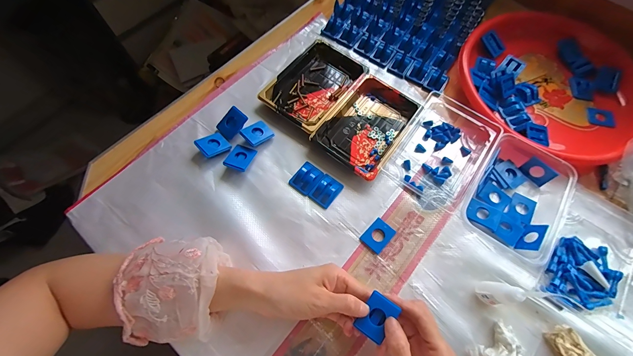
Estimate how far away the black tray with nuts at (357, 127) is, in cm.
44.1
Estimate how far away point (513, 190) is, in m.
0.380
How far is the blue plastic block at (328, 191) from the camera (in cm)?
40.6
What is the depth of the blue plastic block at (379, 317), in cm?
30.3
